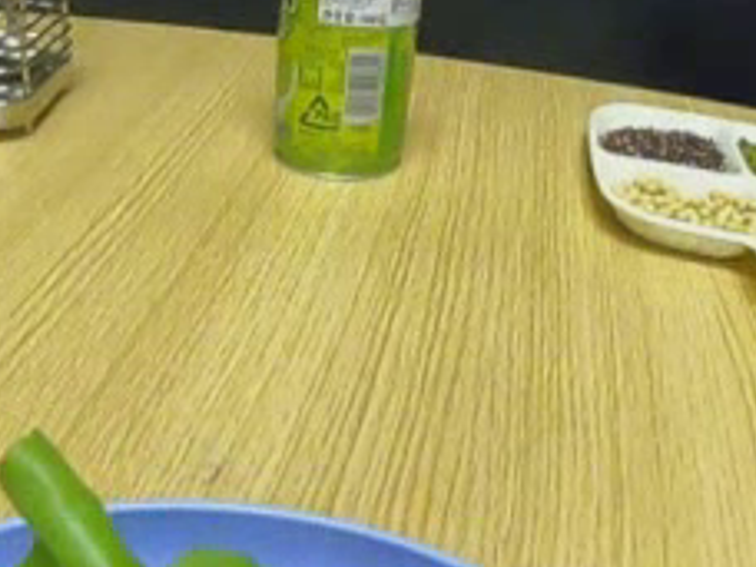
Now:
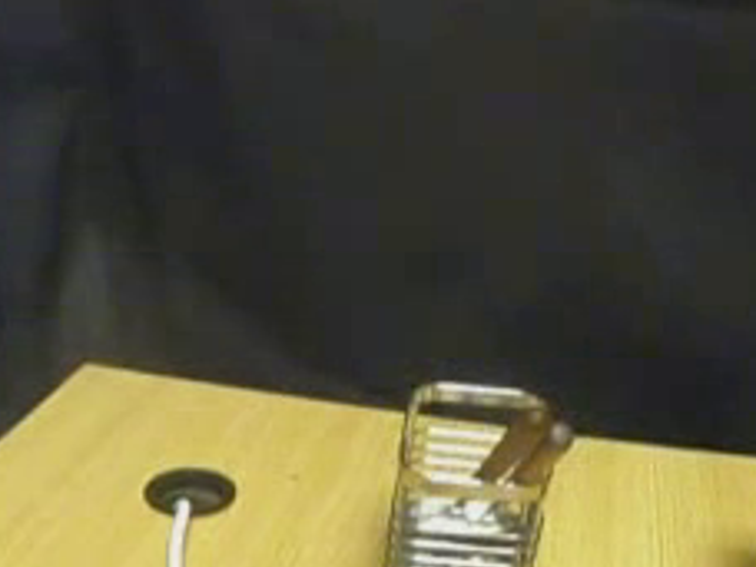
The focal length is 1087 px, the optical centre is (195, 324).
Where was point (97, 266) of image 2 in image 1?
out of view
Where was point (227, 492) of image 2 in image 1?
out of view
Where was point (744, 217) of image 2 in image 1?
out of view
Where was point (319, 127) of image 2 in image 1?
out of view
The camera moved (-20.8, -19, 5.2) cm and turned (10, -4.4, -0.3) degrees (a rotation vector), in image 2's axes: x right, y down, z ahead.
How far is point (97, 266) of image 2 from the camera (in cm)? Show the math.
Match in image 1: out of view, so can't triangulate
Estimated depth ≈ 103.6 cm
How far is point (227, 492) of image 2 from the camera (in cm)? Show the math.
Match in image 1: out of view, so can't triangulate
Estimated depth ≈ 65.4 cm
